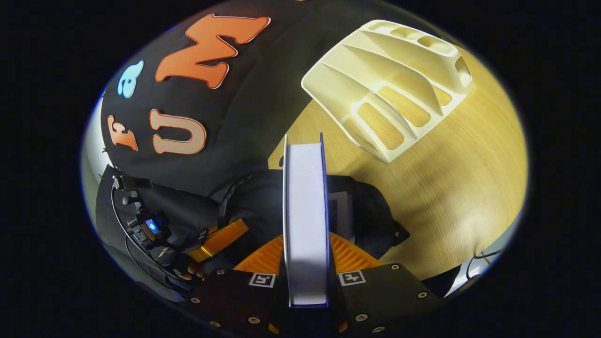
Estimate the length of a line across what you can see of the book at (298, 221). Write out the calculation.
Physical size ≈ 3.5 cm
Opposite edges: (282, 222), (328, 220)
Size in pixels = √((328 − 282)² + (222 − 220)²) = 46 px
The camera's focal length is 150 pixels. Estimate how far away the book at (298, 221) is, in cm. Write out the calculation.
Distance = focal length × physical size ÷ size in pixels = 150 × 3.5 ÷ 46 = 11.4 cm
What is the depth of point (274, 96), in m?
0.51
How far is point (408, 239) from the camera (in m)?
0.21
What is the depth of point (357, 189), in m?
0.31
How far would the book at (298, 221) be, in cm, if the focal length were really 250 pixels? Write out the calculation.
Distance = focal length × physical size ÷ size in pixels = 250 × 3.5 ÷ 46 = 19.0 cm
